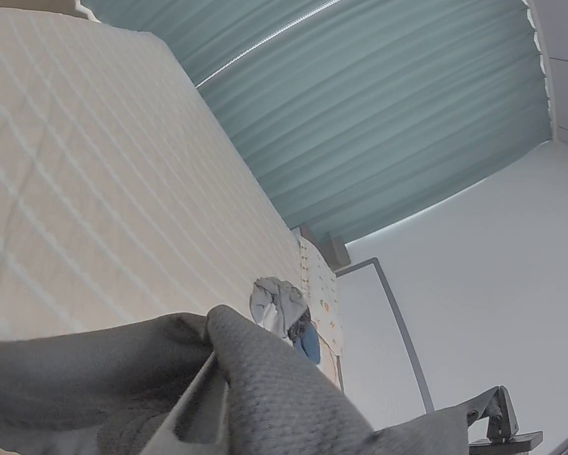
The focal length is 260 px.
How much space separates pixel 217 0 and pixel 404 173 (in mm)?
1780

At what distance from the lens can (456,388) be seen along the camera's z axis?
3.297ft

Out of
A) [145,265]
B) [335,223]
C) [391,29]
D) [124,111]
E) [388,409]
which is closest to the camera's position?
[145,265]

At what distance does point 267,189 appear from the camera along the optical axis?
6.381 ft

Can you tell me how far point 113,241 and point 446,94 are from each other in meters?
2.101

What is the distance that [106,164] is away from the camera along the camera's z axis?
47.9 centimetres

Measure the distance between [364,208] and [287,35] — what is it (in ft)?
4.578

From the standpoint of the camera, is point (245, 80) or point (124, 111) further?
point (245, 80)

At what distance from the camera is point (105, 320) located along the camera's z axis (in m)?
0.356

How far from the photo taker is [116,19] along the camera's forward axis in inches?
45.66

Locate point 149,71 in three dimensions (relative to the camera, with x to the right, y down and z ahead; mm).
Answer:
(-522, -623, 827)

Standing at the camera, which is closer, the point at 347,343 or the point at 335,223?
the point at 347,343

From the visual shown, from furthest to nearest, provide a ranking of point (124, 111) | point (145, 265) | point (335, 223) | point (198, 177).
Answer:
point (335, 223) → point (198, 177) → point (124, 111) → point (145, 265)

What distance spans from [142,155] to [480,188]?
240.0 centimetres

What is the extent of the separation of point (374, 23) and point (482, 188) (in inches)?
60.39

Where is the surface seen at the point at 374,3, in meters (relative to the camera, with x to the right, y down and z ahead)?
(0.608, -1.357, 1.223)

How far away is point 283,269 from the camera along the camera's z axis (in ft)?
4.245

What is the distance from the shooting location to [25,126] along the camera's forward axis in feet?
0.989

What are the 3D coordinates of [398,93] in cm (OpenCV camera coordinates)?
(79.5, -88.7, 155.1)

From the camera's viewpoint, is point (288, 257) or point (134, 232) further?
point (288, 257)

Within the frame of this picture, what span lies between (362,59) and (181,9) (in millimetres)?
1197

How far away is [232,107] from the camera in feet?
5.200

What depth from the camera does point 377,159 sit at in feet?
5.995
